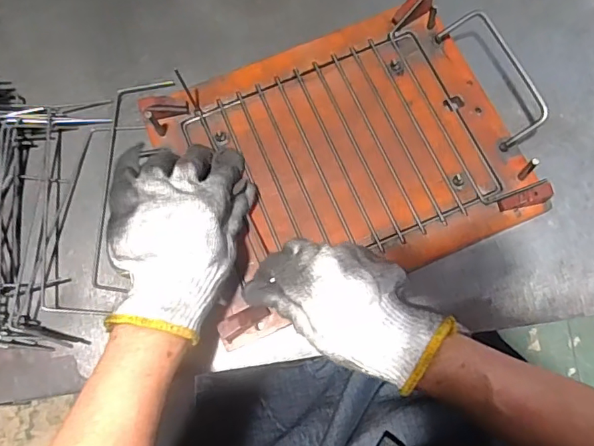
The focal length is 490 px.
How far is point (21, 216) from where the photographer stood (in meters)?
0.47

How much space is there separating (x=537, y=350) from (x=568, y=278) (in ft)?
2.42

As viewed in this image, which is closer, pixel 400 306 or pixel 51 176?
pixel 400 306

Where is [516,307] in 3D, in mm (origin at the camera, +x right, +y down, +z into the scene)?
(188, 73, 412)

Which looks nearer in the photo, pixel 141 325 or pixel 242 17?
pixel 141 325

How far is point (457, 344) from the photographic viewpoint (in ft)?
1.08

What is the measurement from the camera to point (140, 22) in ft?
1.77

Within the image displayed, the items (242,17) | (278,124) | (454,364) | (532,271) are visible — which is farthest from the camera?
(242,17)

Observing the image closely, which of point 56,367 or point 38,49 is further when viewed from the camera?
point 38,49

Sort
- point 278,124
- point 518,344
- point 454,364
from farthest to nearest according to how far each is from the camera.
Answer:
1. point 518,344
2. point 278,124
3. point 454,364

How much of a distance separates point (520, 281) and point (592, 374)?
0.78 m

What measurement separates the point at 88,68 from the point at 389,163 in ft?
1.08

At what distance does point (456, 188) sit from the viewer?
43.2 centimetres

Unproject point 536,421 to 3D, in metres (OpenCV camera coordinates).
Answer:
(0.151, 0.125, 0.305)

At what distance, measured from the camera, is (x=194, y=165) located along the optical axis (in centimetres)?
40.2

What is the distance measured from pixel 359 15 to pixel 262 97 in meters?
0.14

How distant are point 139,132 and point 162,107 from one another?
0.144ft

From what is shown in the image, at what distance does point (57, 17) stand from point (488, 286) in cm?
53.4

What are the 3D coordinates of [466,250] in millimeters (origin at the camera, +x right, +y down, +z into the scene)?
(149, 24, 425)

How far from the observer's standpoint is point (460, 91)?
1.505 ft

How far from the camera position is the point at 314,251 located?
35.5cm

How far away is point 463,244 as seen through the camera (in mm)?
420

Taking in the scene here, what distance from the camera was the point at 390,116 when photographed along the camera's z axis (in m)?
0.46
